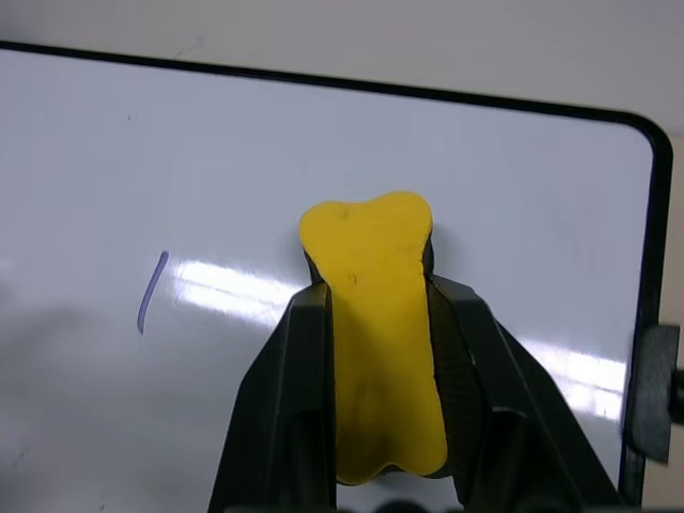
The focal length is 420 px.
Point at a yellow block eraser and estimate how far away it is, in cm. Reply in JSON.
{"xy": [375, 332], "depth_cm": 9.5}
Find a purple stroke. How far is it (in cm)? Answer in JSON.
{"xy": [150, 290], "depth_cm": 13.1}
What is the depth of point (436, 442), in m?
0.086
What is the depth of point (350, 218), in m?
0.110
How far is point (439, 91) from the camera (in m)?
0.137
